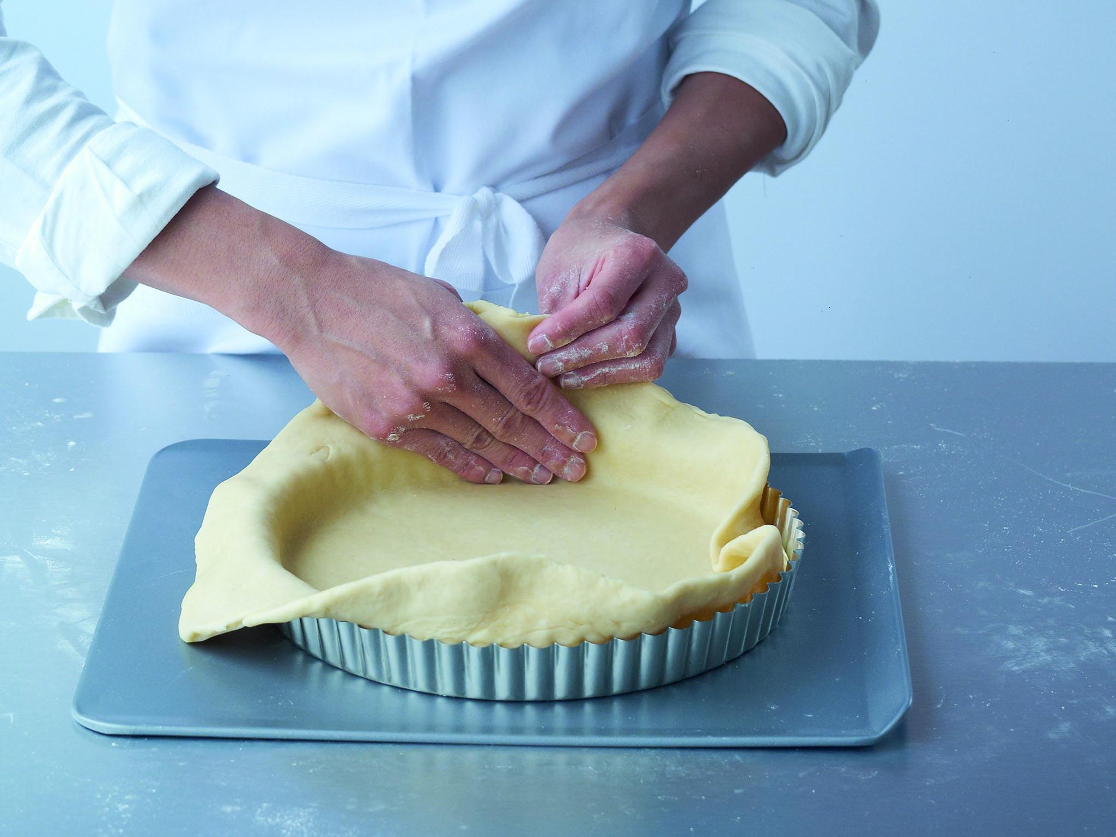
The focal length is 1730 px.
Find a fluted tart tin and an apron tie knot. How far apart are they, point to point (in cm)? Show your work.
Fluted tart tin: at (562, 660), depth ≈ 79.7 cm
Apron tie knot: at (485, 242), depth ≈ 108.2 cm
Gap across the image ≈ 22.6 cm
Depth gap = 108.2 − 79.7 = 28.5 cm
Distance = √(gap across the image² + depth gap²) = √(22.6² + 28.5²) = 36.4 cm
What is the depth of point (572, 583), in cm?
80.5
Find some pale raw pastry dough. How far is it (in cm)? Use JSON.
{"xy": [491, 535], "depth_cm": 91.2}
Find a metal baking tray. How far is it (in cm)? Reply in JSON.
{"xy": [328, 701], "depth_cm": 80.4}
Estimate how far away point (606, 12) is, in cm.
106.8
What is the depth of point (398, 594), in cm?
80.0
